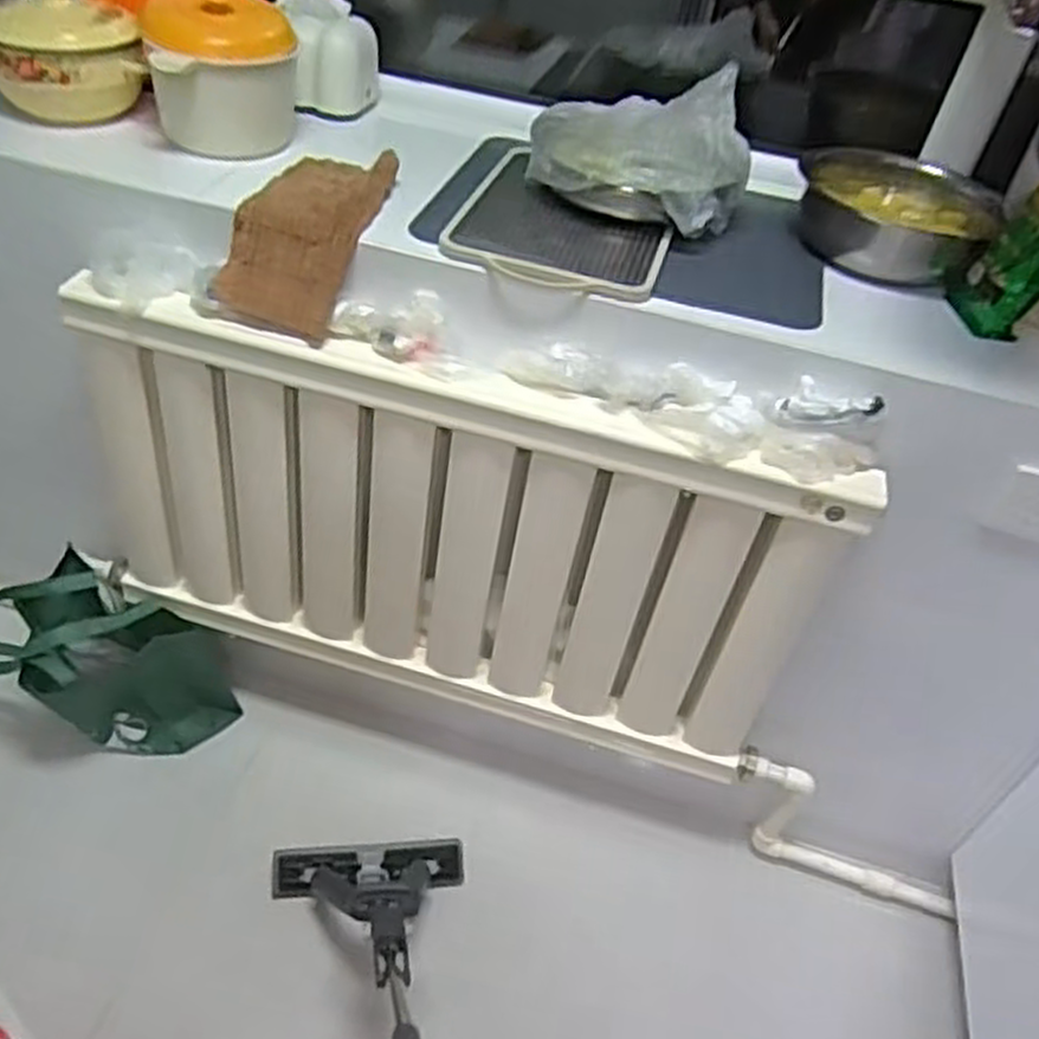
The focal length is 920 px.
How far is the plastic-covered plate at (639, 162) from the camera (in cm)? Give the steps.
Edge pixels: (528, 159), (751, 159)
Actual size ≈ 27.1 cm
Apparent size = 751 − 528 = 223 px
Distance from the camera = focal length × actual size ÷ apparent size = 920 × 27.1 ÷ 223 = 111.8 cm
